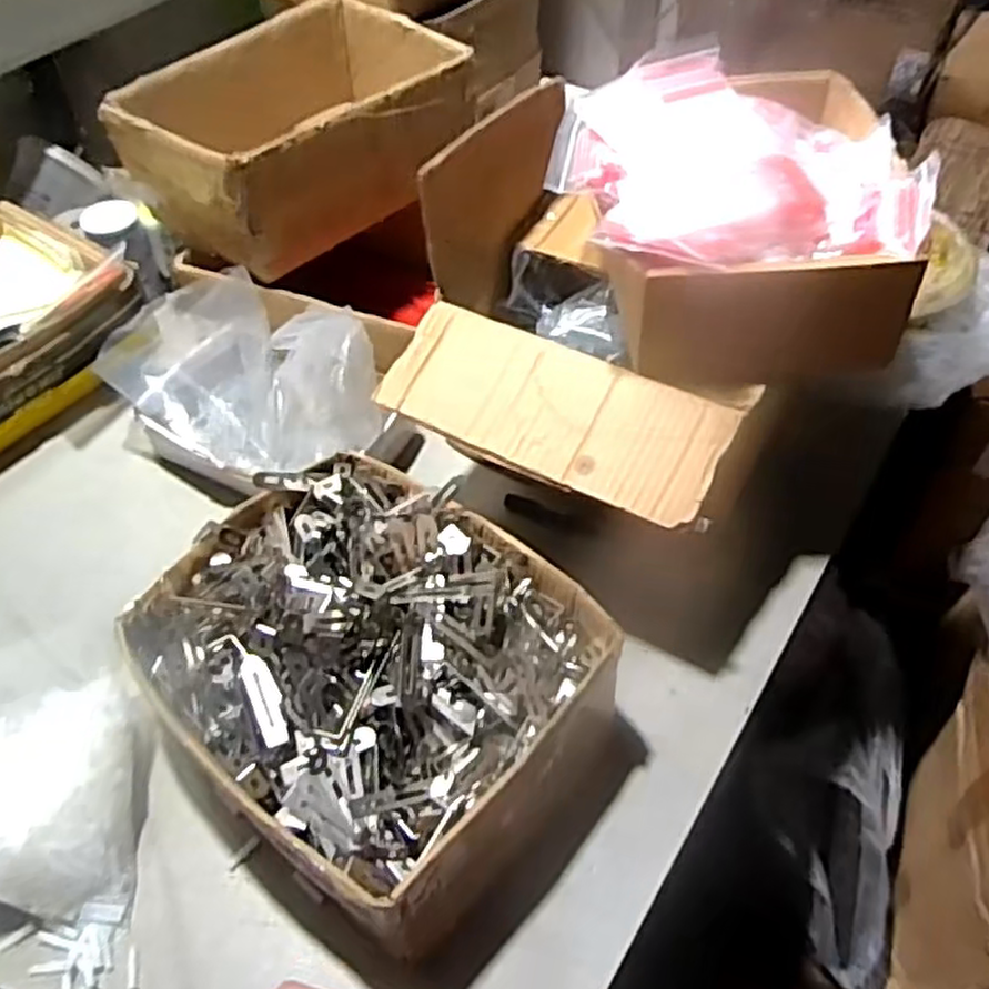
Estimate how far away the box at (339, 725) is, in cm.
67.6
